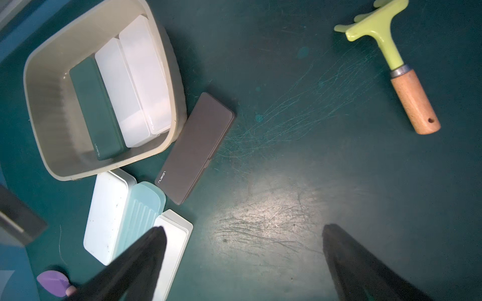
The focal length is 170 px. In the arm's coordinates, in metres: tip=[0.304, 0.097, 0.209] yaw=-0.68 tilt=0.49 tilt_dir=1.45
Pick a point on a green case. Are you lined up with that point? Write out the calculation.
Green case: pixel (98, 111)
Where the gripper would land: (273, 170)
Offset right in the image: about -0.351 m
Offset up in the image: about 0.099 m
Image right, in the arm's axes = (cos(yaw), sin(yaw)) = (cos(-0.68), sin(-0.68)) = (0.778, -0.629)
Image up, in the arm's axes = (-sin(yaw), cos(yaw)) = (0.629, 0.778)
Move = offset right * image right + offset up * image up = -0.351 * (0.778, -0.629) + 0.099 * (0.629, 0.778) = (-0.211, 0.298) m
Target = tip + move = (0.304, 0.097) + (-0.211, 0.298) = (0.093, 0.395) m
Distance to move = sqrt((-0.211)^2 + 0.298^2) = 0.365 m
Lined up (within 0.02 m)? 0.365 >= 0.02, so no
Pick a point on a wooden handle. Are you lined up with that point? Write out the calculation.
Wooden handle: pixel (407, 86)
Where the gripper would land: (273, 170)
Offset right in the image: about 0.168 m
Offset up in the image: about 0.114 m
Image right, in the arm's axes = (cos(yaw), sin(yaw)) = (cos(-0.68), sin(-0.68)) = (0.778, -0.629)
Image up, in the arm's axes = (-sin(yaw), cos(yaw)) = (0.629, 0.778)
Move = offset right * image right + offset up * image up = 0.168 * (0.778, -0.629) + 0.114 * (0.629, 0.778) = (0.202, -0.017) m
Target = tip + move = (0.304, 0.097) + (0.202, -0.017) = (0.506, 0.080) m
Distance to move = sqrt(0.202^2 + (-0.017)^2) = 0.203 m
Lined up (within 0.02 m)? 0.203 >= 0.02, so no
